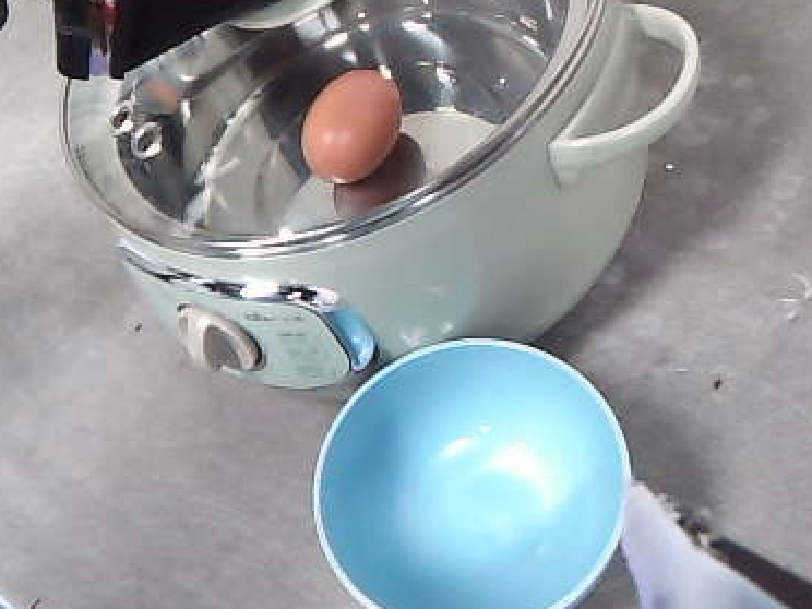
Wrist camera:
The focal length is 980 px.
Question: Side offset from my fingertips to the plate at (472,492)? [cm]
Answer: right by 7.3

Question: Side offset from my fingertips to the reddish-brown egg at (352,125)? [cm]
Answer: right by 2.5

Question: Side offset from my fingertips to the lid at (457,9)? [cm]
Answer: right by 7.5

Question: Side offset from my fingertips to the steamer at (500,230)? [cm]
Answer: right by 7.5

Question: on the wrist cam picture how far up or down is the lid at (457,9) from where the fingers aim
[cm]
Answer: up by 4.7

Question: How far ahead, along the approach direction, is the lid at (457,9) from the gripper fingers? [cm] Digits only.
Answer: 36.7

